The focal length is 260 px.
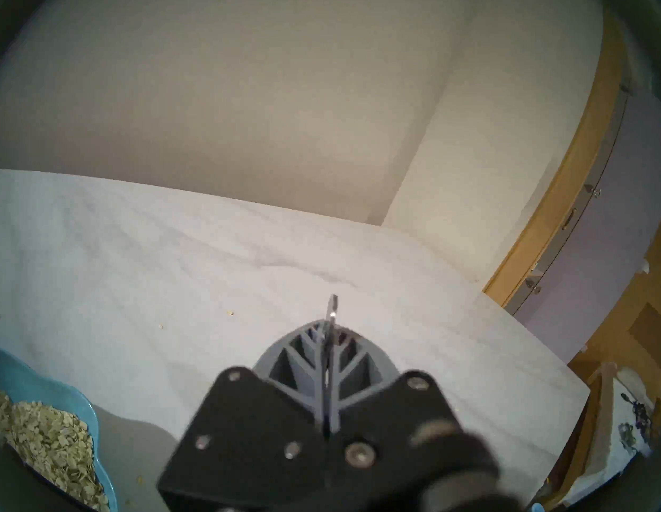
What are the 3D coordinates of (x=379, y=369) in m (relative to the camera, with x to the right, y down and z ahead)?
(0.016, 0.037, 0.082)

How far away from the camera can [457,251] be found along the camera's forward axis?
1.02 meters

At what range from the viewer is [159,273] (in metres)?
0.37

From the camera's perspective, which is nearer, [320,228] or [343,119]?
[320,228]

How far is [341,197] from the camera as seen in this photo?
1.14 metres

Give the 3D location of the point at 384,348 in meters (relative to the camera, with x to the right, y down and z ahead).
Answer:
(0.091, 0.154, 0.418)

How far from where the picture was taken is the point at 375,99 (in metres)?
0.95

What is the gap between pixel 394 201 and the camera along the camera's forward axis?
1297mm

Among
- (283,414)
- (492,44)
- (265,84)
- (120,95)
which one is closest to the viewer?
(283,414)

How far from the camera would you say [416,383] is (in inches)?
2.86

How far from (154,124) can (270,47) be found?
0.42m

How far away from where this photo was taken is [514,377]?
18.37 inches

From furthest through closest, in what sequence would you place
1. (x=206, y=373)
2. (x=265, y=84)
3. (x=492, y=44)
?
(x=492, y=44) → (x=265, y=84) → (x=206, y=373)

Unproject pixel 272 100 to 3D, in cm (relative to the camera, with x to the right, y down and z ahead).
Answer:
(-18.6, -50.8, 79.2)

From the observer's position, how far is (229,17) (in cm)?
59.3

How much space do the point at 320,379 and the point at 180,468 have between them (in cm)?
4.9

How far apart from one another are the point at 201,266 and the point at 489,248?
0.94 meters

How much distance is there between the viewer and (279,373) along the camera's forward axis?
0.290 ft

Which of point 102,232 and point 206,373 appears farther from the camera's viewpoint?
point 102,232

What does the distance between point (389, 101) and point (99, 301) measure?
1108mm

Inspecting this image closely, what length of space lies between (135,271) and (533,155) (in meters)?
1.13

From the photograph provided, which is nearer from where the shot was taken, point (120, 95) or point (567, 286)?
point (120, 95)

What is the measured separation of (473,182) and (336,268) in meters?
0.72
